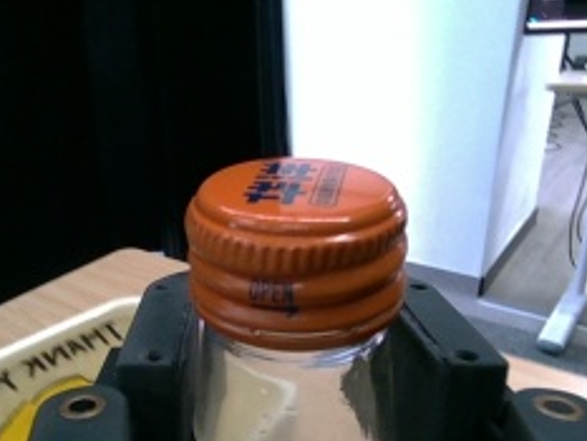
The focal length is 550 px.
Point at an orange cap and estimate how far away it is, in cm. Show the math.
Pixel: (296, 220)
Edge pixels: (190, 254), (404, 254)
Size in the image = 404 - 190 = 214 px
Actual size ≈ 2.8 cm
Distance = focal length × actual size / size in the image = 550 × 2.8 / 214 = 7.2 cm
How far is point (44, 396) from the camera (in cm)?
33.2
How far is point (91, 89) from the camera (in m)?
1.55
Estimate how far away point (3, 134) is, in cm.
139.3
